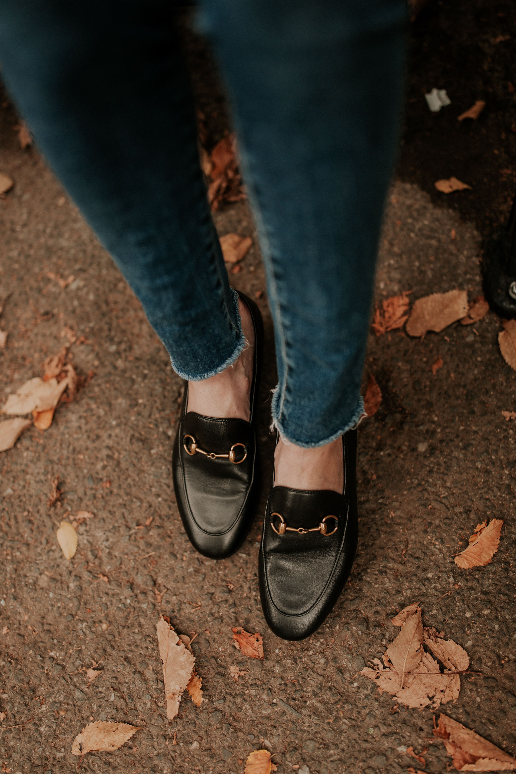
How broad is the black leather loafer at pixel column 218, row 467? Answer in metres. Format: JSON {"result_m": 0.083}
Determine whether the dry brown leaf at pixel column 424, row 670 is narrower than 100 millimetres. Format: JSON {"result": true}
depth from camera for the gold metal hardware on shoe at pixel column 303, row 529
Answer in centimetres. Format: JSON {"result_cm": 49.4}
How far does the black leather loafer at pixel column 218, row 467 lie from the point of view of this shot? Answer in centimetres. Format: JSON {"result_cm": 53.5}
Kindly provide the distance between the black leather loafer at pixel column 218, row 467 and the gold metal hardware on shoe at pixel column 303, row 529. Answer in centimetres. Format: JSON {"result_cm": 10.0}
